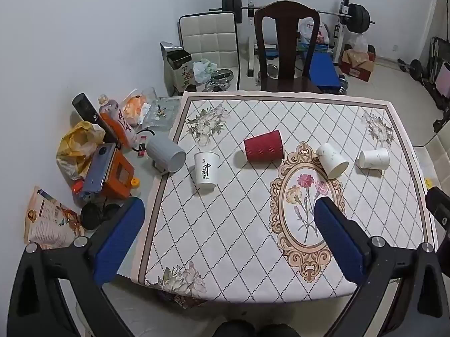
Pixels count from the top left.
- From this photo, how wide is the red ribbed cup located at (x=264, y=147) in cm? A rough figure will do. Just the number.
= 10
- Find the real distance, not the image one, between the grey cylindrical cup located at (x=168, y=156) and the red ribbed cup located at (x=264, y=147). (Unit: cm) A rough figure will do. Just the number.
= 26
